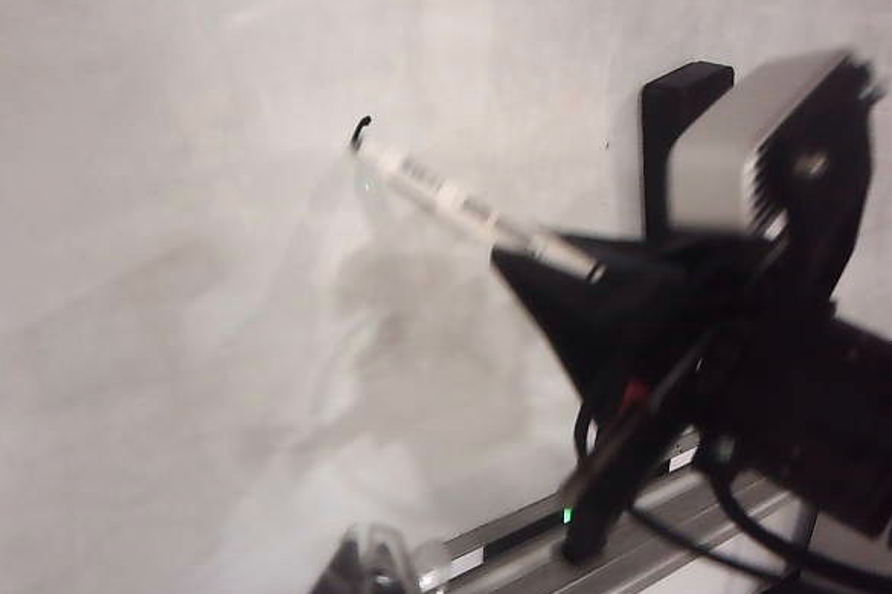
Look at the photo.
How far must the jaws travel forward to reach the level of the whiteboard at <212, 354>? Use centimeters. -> 20 centimeters
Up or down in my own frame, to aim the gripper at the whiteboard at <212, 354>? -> Down
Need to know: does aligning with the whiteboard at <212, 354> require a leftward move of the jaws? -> Yes
